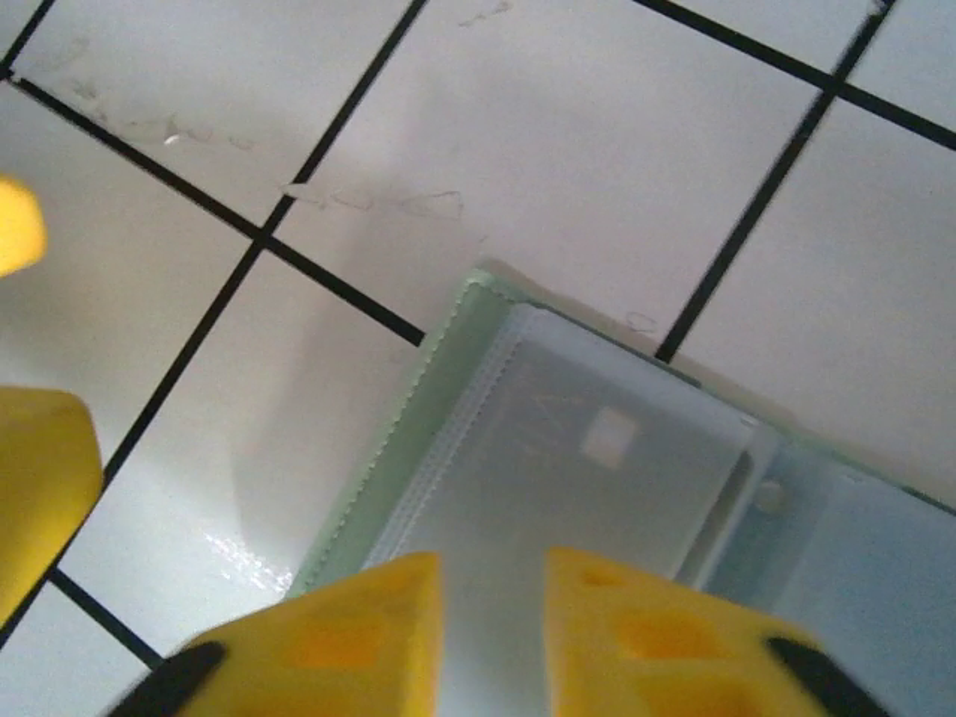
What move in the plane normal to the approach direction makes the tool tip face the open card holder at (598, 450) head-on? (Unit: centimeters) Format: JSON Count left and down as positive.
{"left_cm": -2.2, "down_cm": -0.3}
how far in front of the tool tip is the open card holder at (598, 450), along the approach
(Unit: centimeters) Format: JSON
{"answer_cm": 3.2}
